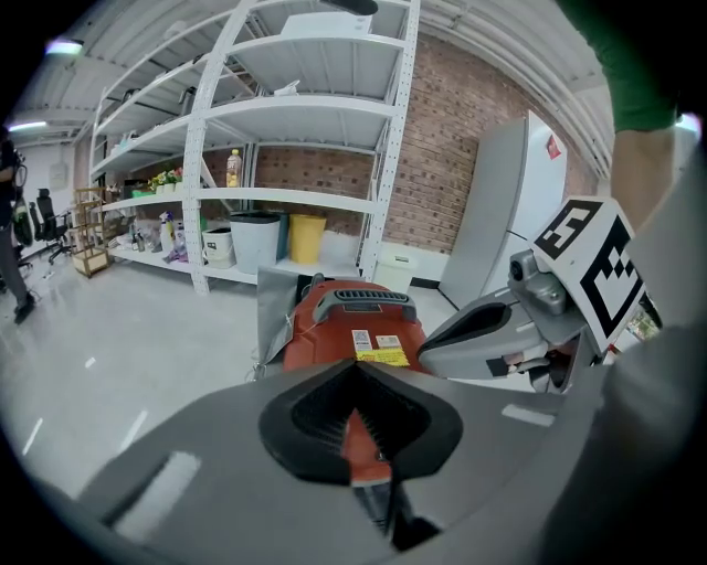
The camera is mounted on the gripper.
**Less than 400 millimetres from the camera: is that where the yellow bin at pixel [307, 238] is? Return a boolean.**
False

**Estimate how far the white bin at pixel [254, 238] lies from the spot at pixel [456, 287] in the physical scene. Reply in plain English.**
The actual distance between the spot at pixel [456, 287] and the white bin at pixel [254, 238] is close to 1436 millimetres.

**camera to the spot at pixel [456, 287] distance pls
Reply in plain English.**
The spot at pixel [456, 287] is at a depth of 1229 millimetres.

**Find the depth of the white bin at pixel [254, 238]. Reply in plain English.**
The depth of the white bin at pixel [254, 238] is 702 millimetres.

